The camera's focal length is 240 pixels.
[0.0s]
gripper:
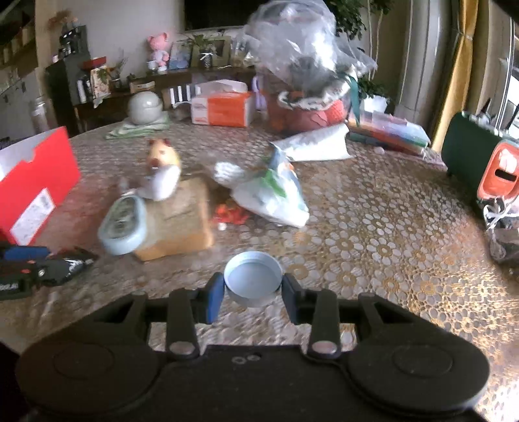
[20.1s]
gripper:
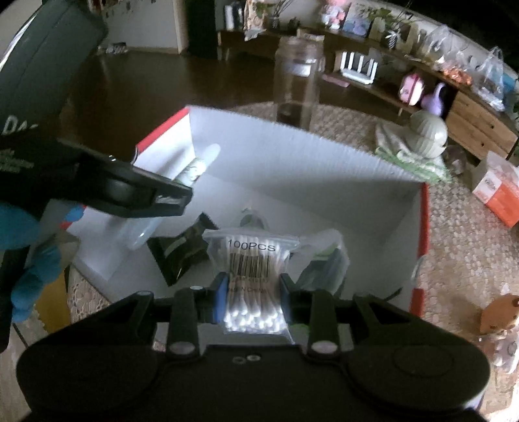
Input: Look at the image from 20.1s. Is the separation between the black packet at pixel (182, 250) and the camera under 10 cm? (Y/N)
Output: N
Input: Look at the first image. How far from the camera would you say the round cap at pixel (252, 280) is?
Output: I'd say 14.7 cm.
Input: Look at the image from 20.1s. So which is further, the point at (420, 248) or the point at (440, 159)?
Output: The point at (440, 159), by depth.
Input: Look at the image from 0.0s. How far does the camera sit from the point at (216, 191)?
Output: Roughly 27.7 cm.
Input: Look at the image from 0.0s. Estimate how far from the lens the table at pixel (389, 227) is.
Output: The table at pixel (389, 227) sits about 27.7 cm away.
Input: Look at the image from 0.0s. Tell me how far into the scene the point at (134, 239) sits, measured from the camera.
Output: Somewhere near 20.6 cm.
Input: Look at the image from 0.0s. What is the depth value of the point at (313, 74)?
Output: Close to 37.7 cm.
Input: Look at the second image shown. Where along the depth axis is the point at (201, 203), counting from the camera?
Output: Somewhere near 30.8 cm.
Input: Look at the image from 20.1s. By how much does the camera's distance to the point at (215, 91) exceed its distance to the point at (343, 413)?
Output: Around 156.9 cm deeper.
